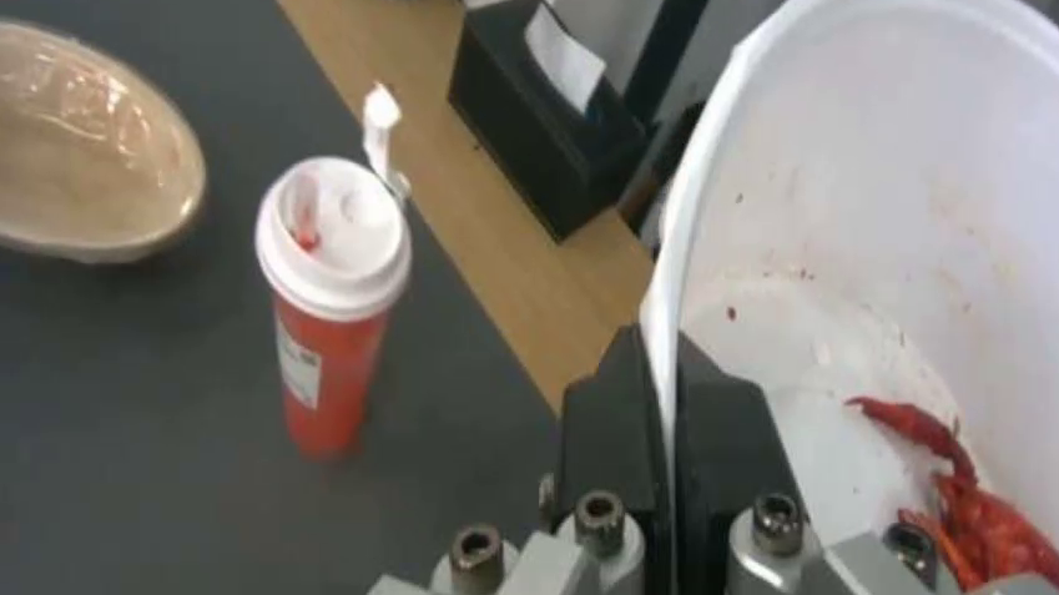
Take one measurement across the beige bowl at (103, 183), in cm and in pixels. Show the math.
Real span ≈ 15.4 cm
Opposite edges: (103, 53), (103, 263)
Span in the image = 263 - 53 = 210 px
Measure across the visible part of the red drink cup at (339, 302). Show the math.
Real span ≈ 8.1 cm
Opposite edges: (273, 314), (403, 291)
Span in the image = sqrt((403 - 273)^2 + (314 - 291)^2) = 132 px
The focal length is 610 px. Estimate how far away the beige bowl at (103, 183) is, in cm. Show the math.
Depth = focal length * real span / span in the image = 610 * 15.4 / 210 = 44.7 cm
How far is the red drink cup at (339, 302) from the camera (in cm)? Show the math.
Depth = focal length * real span / span in the image = 610 * 8.1 / 132 = 37.4 cm
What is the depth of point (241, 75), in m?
0.62
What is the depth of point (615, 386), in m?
0.11
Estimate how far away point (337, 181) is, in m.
0.38
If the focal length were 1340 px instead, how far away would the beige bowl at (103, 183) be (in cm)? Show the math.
Depth = focal length * real span / span in the image = 1340 * 15.4 / 210 = 98.3 cm
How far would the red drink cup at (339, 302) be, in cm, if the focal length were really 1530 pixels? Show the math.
Depth = focal length * real span / span in the image = 1530 * 8.1 / 132 = 93.9 cm
